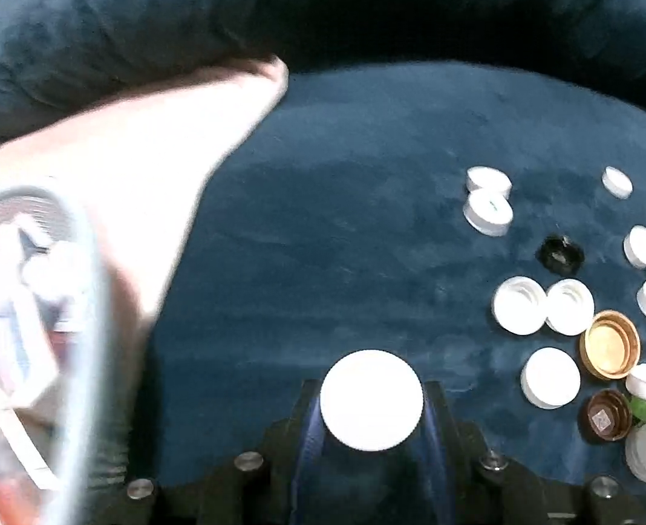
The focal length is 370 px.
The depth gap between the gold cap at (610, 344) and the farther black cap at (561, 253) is 37 mm.
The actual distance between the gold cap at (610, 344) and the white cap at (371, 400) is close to 167 mm.
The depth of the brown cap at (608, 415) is 153 mm.
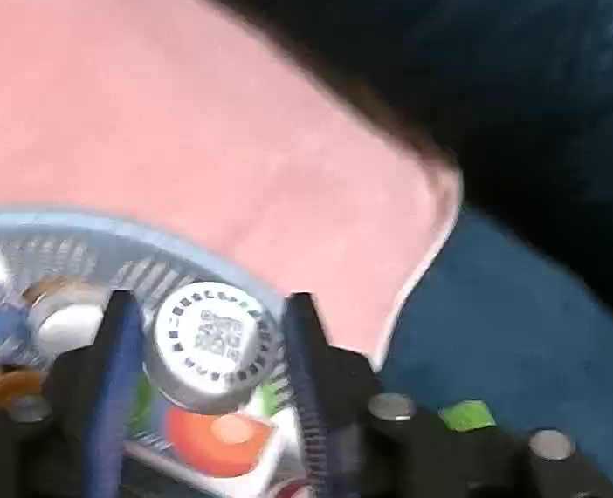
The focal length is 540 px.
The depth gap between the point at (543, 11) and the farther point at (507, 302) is 108 mm.
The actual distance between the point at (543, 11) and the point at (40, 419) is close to 475 mm.
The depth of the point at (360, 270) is 401 mm.
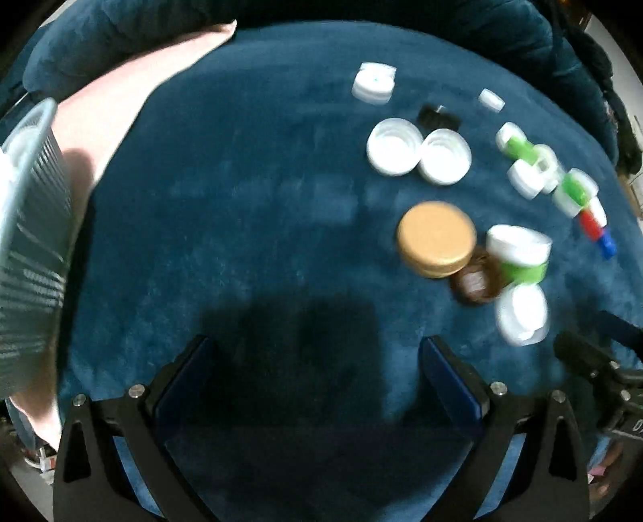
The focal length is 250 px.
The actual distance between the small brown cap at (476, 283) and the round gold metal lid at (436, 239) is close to 36 mm.
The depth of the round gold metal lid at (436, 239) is 103 mm.
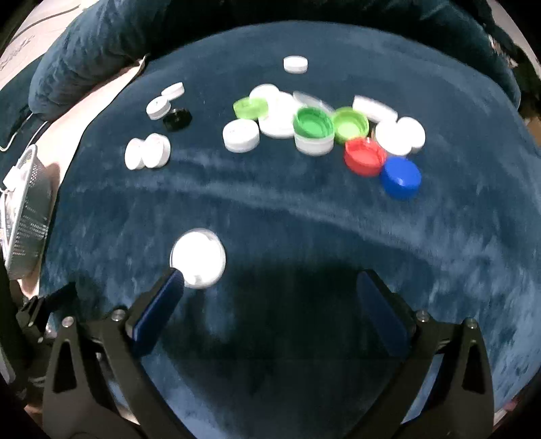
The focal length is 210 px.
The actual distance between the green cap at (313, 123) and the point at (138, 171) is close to 175 mm.
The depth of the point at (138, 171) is 182 mm.
